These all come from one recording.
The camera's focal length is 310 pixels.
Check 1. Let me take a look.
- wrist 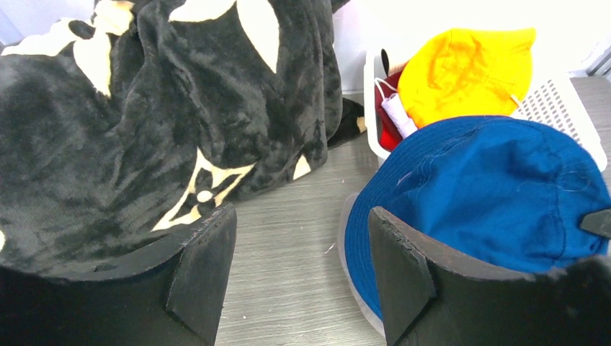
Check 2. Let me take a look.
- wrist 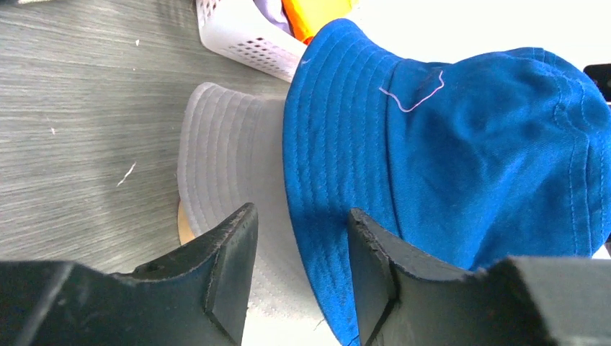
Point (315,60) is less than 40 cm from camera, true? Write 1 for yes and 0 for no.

1

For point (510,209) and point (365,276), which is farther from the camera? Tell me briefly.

Farther: point (510,209)

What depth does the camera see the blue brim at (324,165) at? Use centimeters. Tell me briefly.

Somewhere near 15.6 cm.

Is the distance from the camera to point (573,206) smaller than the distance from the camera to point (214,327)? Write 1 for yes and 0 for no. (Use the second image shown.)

0

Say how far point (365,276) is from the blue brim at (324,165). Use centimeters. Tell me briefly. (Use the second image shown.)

Best guess: 6.7 cm.

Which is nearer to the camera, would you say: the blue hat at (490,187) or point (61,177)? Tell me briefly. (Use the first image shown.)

The blue hat at (490,187).

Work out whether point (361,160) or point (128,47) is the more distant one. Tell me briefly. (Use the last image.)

Farther: point (128,47)

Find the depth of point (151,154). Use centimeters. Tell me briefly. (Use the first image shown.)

32.6 cm or so.

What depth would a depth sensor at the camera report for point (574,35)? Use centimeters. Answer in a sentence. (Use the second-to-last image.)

The depth is 63.5 cm.

